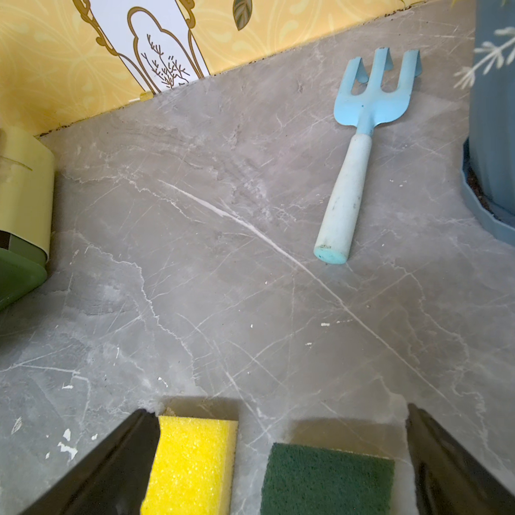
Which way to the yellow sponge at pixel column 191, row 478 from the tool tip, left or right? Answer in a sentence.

The yellow sponge at pixel column 191, row 478 lies to the gripper's left.

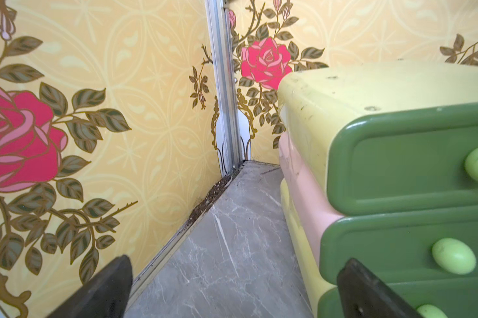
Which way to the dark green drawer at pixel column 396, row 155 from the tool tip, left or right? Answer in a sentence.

The dark green drawer at pixel column 396, row 155 lies to the gripper's right.

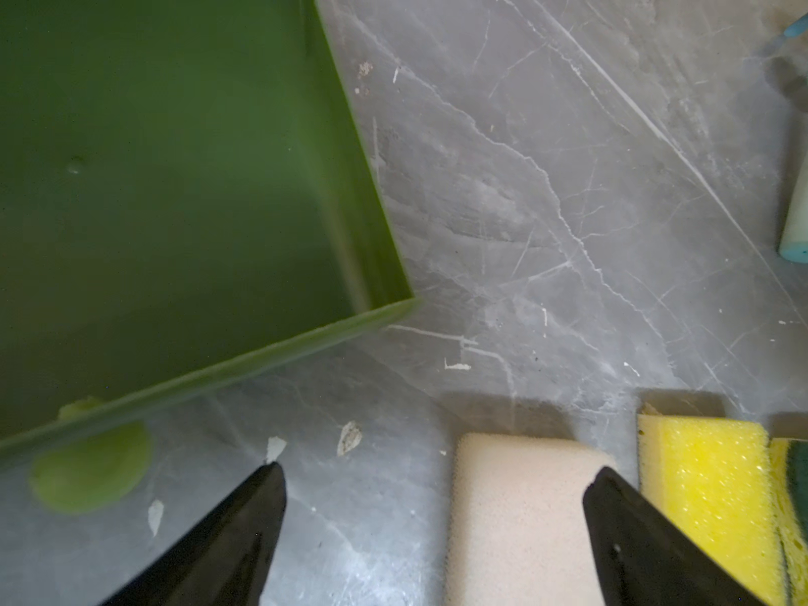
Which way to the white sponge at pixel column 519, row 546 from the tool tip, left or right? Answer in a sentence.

The white sponge at pixel column 519, row 546 lies to the gripper's right.

